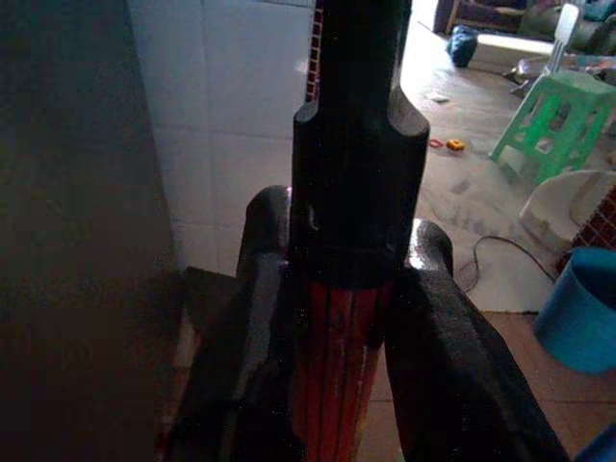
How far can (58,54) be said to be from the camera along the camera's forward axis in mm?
377

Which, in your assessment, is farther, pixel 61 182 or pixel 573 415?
pixel 573 415

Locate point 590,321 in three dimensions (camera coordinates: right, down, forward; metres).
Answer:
(0.677, 0.226, 0.939)

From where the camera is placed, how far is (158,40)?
672 mm

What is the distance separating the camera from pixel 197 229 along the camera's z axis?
943 millimetres

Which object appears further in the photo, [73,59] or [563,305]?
[563,305]

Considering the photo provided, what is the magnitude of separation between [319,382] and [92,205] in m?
0.456

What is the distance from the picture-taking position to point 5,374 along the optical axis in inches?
12.55

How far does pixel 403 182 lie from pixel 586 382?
1.255 m

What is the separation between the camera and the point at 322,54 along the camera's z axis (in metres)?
0.064

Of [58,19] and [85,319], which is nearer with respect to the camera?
[58,19]

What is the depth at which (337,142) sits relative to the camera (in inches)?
2.49

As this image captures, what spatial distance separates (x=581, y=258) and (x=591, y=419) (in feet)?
1.328

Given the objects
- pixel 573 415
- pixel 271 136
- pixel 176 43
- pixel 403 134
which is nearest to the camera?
pixel 403 134

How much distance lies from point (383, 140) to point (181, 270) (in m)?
1.030

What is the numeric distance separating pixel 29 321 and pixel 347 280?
1.258 feet

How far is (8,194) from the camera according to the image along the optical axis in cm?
31.3

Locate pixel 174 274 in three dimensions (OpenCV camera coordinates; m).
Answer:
(-0.302, 0.103, 0.866)

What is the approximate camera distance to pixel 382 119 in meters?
0.062

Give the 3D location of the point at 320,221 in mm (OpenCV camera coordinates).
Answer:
(2, -1, 69)

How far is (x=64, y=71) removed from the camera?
390 mm

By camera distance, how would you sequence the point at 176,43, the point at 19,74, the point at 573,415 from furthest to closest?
the point at 573,415
the point at 176,43
the point at 19,74

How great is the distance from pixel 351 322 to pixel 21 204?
14.12 inches
